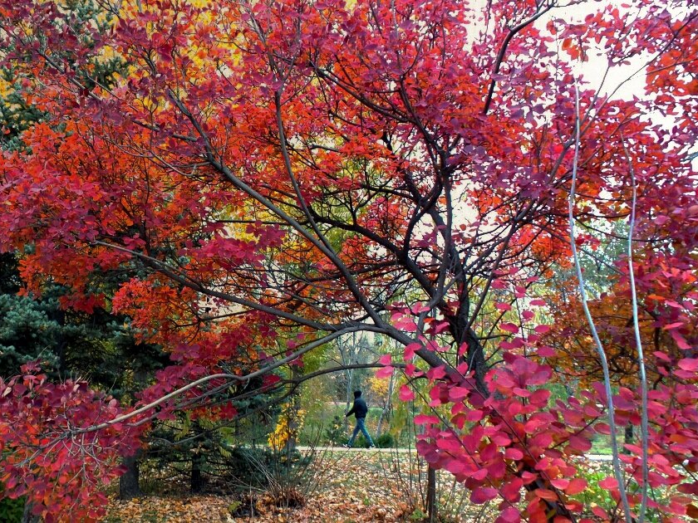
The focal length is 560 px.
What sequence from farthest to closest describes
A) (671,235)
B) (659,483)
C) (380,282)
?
1. (380,282)
2. (671,235)
3. (659,483)

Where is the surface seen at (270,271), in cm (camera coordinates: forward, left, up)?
(366, 51, -7)

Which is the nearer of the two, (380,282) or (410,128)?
(410,128)

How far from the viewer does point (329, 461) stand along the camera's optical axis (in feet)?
24.6

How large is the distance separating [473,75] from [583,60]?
62 cm

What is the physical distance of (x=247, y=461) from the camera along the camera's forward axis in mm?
6733

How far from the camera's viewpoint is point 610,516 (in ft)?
6.97

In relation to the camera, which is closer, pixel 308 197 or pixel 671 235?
pixel 671 235

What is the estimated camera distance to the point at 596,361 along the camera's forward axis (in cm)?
375

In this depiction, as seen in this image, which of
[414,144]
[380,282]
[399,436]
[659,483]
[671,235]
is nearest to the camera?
[659,483]

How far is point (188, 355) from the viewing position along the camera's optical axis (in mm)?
3389

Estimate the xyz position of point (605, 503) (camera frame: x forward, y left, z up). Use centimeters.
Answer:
(467, -214, -202)

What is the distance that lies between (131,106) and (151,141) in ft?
0.74

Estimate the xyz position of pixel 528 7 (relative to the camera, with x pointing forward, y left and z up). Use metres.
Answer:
(3.52, -1.12, 1.60)

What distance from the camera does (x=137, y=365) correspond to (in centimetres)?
676

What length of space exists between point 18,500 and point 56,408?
8.46 ft

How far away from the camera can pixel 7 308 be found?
21.6 feet

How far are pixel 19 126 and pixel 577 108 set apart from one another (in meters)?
7.91

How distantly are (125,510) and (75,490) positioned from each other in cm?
372

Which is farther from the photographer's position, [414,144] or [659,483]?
[414,144]

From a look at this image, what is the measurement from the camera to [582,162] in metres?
2.94

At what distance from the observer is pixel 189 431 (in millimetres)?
7060

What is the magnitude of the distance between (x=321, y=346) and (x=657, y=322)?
190 inches
